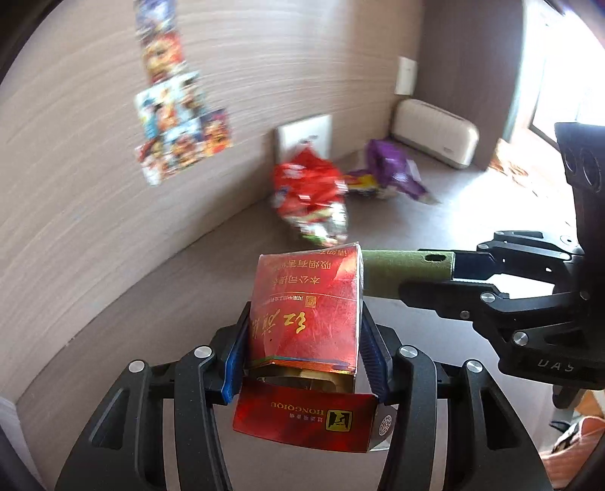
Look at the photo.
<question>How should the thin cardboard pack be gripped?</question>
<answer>Gently, to avoid crushing it</answer>
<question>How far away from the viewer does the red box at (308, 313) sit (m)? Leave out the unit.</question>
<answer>0.084</answer>
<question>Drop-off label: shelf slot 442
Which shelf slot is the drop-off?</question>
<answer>Slot 442</answer>
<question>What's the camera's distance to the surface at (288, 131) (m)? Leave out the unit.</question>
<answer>0.226</answer>
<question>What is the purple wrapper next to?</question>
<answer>The red wrapper</answer>
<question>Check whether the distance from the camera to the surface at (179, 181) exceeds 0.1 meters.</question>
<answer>Yes.</answer>
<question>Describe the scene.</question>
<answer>Two black robotic grippers are working over a grey surface, one holding an open red cardboard pack with gold writing and the other holding a green cylindrical object. Behind them are a red wrapper, a purple wrapper and a white rounded device. Colourful stickers are on the wood-grain wall at the left.</answer>
